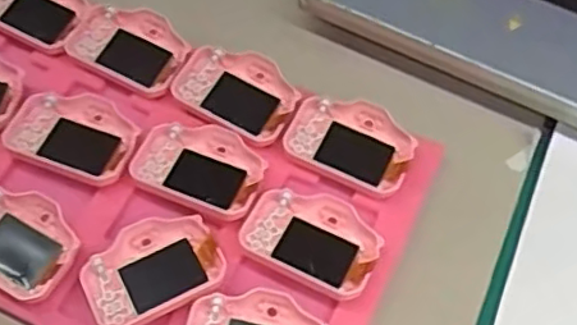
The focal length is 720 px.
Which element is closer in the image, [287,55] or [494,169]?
[494,169]

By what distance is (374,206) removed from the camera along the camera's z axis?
47.8cm

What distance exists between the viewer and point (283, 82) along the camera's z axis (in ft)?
1.70

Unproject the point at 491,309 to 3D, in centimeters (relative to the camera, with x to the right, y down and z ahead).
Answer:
(12.9, 9.3, 45.9)

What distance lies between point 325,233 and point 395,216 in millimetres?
50

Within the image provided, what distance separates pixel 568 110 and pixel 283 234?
220 mm

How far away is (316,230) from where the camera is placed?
1.521 feet

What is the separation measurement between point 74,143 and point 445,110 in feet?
0.88

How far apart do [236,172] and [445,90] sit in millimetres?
167

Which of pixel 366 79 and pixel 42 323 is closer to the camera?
pixel 42 323

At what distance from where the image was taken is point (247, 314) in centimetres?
43.3

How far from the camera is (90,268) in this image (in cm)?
44.0

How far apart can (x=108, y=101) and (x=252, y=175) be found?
0.12m

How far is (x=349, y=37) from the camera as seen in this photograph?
537mm

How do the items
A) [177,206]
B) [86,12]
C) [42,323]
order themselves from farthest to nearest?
[86,12] → [177,206] → [42,323]

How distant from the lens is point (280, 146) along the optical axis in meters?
0.49

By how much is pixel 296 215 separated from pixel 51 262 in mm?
157

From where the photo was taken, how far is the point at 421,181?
1.566 feet

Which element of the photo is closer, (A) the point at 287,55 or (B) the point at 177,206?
(B) the point at 177,206

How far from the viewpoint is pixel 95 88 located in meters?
0.51

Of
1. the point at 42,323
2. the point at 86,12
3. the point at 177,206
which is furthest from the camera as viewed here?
the point at 86,12

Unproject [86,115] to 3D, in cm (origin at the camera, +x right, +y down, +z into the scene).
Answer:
(-14.0, -3.2, 49.7)

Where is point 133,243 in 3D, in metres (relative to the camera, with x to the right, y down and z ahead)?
(-0.098, 0.052, 0.454)
